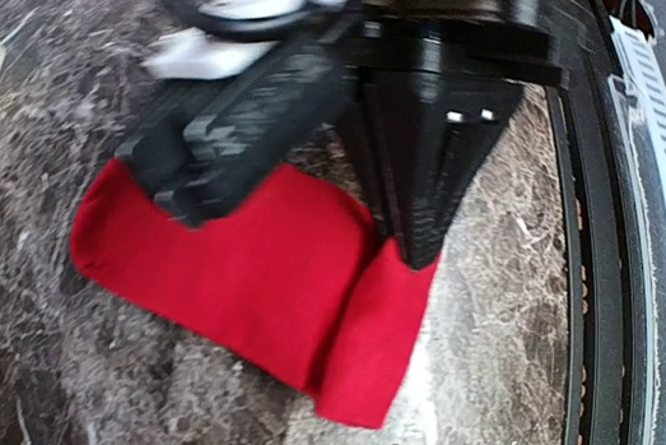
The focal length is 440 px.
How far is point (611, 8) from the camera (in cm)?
26.2
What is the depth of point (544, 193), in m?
0.20
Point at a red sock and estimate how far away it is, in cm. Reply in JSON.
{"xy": [287, 279], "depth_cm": 16.6}
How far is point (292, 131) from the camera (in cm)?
9.0
